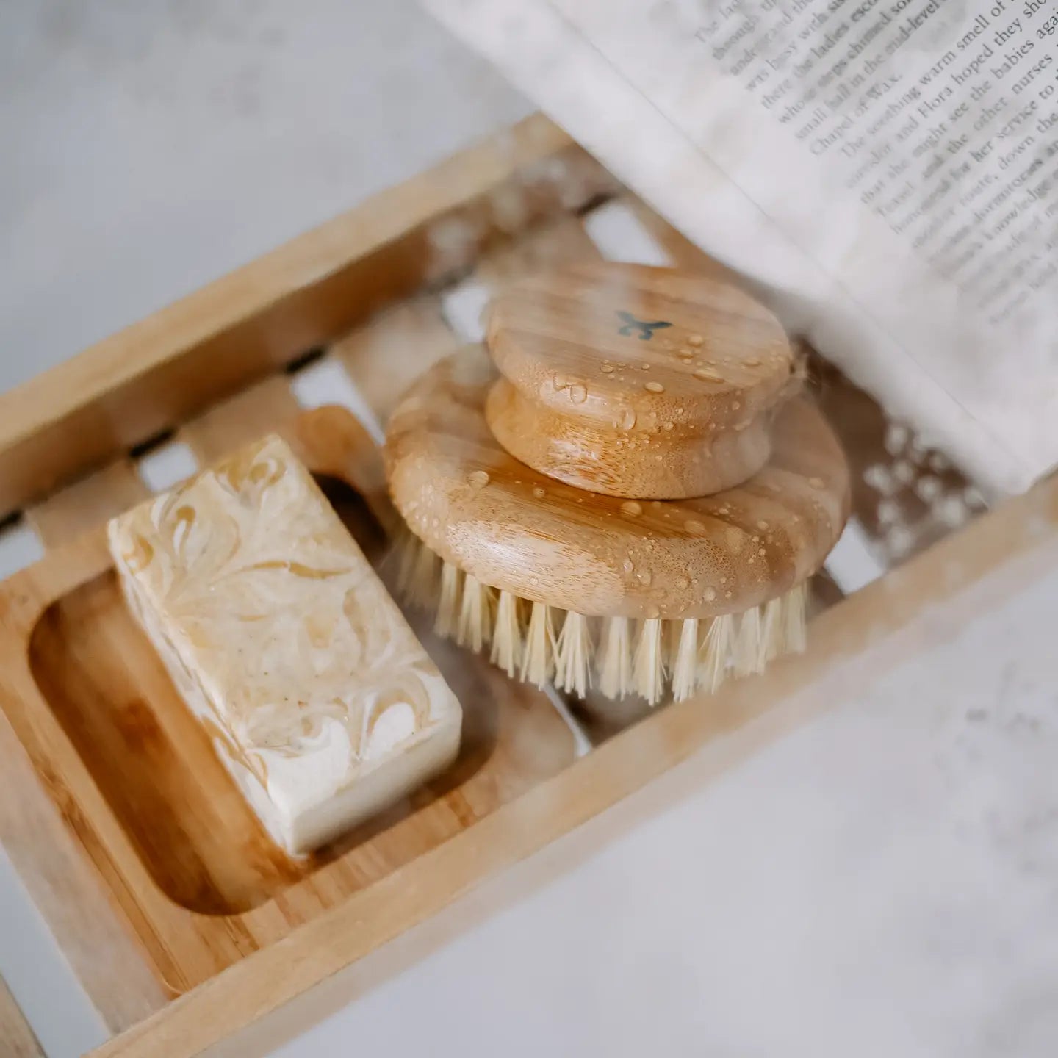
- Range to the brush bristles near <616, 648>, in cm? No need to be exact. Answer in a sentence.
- The brush bristles near <616, 648> has a depth from the camera of 36 centimetres.
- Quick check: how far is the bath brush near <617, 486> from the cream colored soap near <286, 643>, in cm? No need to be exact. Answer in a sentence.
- The 3D distance between the bath brush near <617, 486> and the cream colored soap near <286, 643> comes to 8 centimetres.
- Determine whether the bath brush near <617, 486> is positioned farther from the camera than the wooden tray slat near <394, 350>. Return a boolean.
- false
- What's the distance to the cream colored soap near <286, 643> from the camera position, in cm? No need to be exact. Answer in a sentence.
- The distance between the lens and the cream colored soap near <286, 643> is 36 centimetres.
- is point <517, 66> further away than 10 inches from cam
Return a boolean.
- true
